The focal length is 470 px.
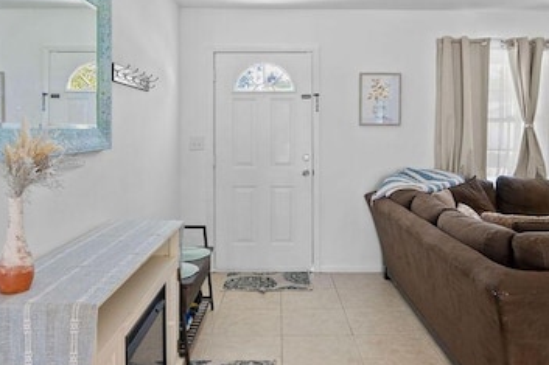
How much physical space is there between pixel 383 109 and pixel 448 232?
2.14 m

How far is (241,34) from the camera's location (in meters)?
4.39

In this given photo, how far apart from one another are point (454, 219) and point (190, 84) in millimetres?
2829

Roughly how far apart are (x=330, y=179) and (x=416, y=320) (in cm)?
156

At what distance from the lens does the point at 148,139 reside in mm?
3362

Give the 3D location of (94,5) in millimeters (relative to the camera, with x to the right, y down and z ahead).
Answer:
(-845, -837, 2177)

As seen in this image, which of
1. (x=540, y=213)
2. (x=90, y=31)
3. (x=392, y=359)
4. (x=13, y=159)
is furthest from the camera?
(x=540, y=213)

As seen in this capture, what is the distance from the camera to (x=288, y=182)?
4.55m

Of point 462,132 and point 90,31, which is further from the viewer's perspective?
point 462,132

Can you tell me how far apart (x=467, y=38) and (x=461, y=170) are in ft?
4.10

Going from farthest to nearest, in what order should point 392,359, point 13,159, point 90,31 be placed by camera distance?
point 392,359 → point 90,31 → point 13,159

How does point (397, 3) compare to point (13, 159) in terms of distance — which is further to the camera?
point (397, 3)

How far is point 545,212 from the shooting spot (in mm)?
4075

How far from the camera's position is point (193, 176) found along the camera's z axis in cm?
454

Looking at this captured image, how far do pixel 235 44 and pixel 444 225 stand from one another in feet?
8.84

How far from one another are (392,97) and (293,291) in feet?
6.59

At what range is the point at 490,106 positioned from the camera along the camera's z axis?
444cm

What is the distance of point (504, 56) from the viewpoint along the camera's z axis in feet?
14.4

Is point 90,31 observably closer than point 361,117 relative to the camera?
Yes

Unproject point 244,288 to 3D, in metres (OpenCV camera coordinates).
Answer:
(-0.24, 0.88, 4.14)

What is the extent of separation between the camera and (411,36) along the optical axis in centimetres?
440

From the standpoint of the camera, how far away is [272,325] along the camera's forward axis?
337cm

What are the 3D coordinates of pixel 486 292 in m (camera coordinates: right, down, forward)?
(0.86, 0.44, 1.94)
